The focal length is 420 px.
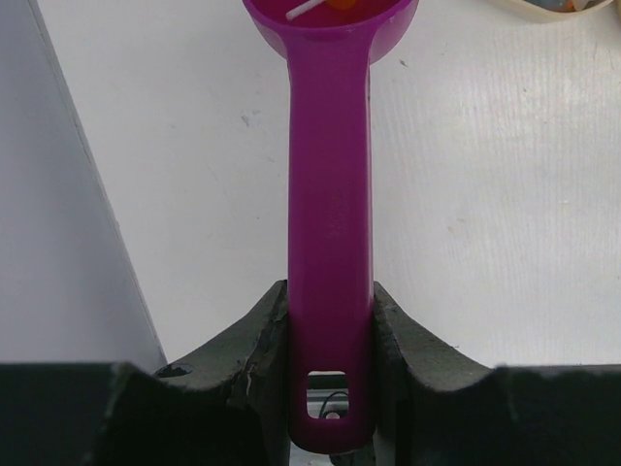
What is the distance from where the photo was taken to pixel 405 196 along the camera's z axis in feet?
1.125

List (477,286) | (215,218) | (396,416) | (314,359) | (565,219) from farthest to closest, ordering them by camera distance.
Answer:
(215,218) > (477,286) > (565,219) > (314,359) > (396,416)

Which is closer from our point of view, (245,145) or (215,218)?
(245,145)

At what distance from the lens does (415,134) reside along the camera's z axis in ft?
1.062

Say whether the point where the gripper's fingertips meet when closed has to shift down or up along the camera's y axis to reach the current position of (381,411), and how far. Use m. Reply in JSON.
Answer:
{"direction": "down", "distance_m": 0.019}

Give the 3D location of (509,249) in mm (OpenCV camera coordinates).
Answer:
(163, 14, 334)

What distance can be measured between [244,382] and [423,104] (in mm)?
294

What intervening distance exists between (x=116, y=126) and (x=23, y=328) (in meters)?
0.201

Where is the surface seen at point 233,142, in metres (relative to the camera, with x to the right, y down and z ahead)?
(-0.066, -0.078, 0.368)

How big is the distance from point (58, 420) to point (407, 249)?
0.341m

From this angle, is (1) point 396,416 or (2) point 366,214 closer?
(1) point 396,416

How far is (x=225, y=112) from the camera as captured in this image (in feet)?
1.182

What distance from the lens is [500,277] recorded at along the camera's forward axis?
1.126 feet

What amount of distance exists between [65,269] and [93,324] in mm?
67

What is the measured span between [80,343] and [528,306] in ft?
1.423

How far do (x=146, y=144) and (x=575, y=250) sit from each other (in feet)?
1.242

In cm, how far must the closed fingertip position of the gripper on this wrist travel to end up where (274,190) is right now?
23.4

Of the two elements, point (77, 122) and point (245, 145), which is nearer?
point (245, 145)

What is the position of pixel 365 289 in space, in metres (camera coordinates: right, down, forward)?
(0.014, 0.014, 0.106)

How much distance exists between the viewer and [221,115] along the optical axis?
0.362m

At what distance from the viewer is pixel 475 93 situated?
0.302 meters

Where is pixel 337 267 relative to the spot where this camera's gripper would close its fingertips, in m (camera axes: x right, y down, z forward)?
(-0.001, -0.011, -0.043)

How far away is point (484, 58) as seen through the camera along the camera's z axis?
0.961 ft

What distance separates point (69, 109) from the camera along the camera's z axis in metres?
0.404

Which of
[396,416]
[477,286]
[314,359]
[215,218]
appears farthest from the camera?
[215,218]

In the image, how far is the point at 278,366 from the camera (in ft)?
0.295

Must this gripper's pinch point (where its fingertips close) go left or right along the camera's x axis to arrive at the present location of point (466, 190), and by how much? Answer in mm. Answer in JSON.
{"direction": "right", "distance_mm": 116}
